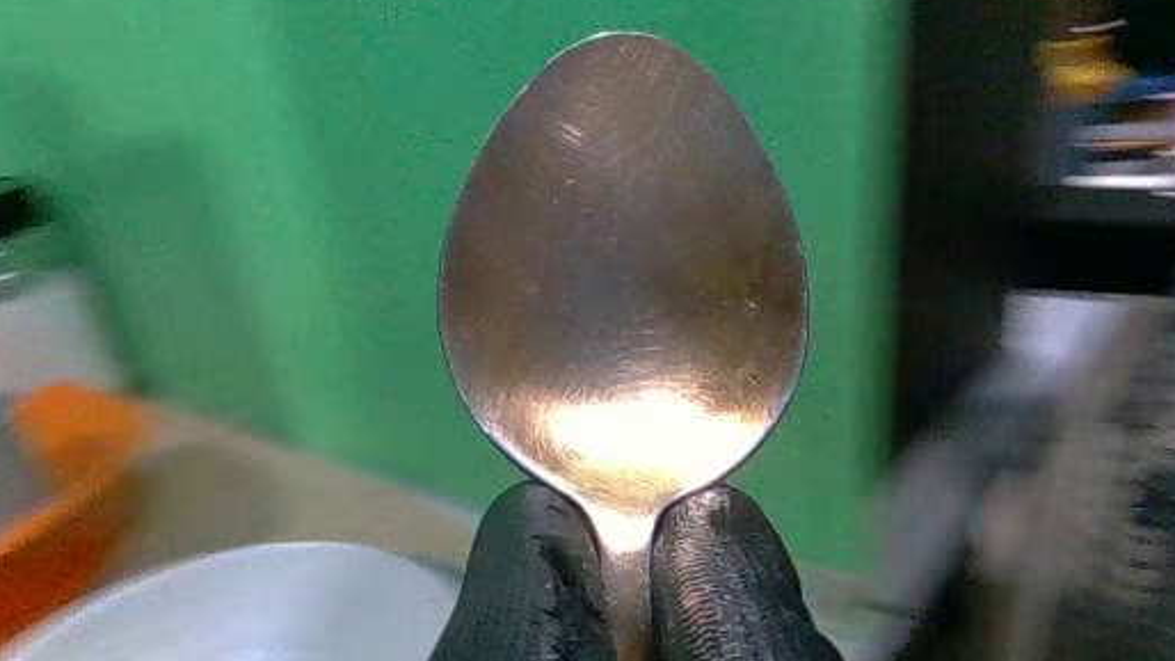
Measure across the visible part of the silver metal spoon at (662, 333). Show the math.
Actual size ≈ 4.3 cm
Opposite edges: (488, 434), (802, 252)
Size in pixels = √((802 - 488)² + (434 - 252)²) = 363 px
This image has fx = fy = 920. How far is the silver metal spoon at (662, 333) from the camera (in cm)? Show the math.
Distance = focal length × actual size / size in pixels = 920 × 4.3 / 363 = 10.9 cm
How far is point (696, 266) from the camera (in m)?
0.11
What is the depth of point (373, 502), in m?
0.44
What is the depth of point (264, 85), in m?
0.38
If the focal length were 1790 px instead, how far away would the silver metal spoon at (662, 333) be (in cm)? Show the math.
Distance = focal length × actual size / size in pixels = 1790 × 4.3 / 363 = 21.2 cm
